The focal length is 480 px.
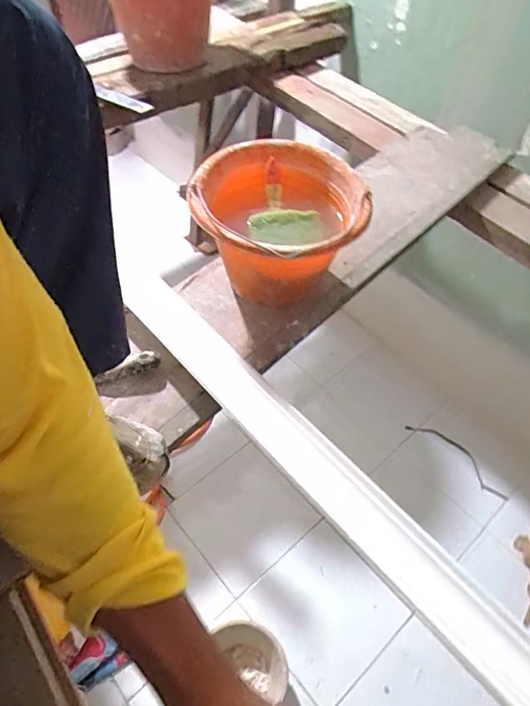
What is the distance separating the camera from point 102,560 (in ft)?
1.108

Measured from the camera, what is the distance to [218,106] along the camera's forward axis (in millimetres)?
2377

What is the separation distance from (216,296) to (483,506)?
4.889ft

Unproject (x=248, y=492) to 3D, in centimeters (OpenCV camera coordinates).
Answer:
(-6.2, 52.8, 179.6)

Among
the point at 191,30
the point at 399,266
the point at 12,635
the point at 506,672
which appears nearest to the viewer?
the point at 506,672

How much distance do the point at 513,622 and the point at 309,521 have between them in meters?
1.270

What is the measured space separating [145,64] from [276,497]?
4.708 feet

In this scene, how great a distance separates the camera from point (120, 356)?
0.507 meters

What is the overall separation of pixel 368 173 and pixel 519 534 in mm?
1402

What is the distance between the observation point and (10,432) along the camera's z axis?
317 millimetres

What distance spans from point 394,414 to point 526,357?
21.91 inches

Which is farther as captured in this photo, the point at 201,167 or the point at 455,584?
the point at 201,167

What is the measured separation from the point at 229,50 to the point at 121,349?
1187mm

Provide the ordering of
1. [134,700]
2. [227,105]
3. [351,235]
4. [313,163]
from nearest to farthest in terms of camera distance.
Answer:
[351,235] → [313,163] → [134,700] → [227,105]

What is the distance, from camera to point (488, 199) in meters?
1.032

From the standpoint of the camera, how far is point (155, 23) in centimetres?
112.8

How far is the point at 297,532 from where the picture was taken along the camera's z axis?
168.4 cm

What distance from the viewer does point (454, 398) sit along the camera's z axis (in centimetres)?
191.8

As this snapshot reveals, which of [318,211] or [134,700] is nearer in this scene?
[318,211]

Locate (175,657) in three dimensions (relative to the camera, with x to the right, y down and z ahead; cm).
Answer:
(-6.3, 21.2, 33.2)

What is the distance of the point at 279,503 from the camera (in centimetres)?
175.5

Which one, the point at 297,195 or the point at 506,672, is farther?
the point at 297,195

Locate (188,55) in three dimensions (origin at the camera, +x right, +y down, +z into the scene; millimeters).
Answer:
(-183, -711, 1138)
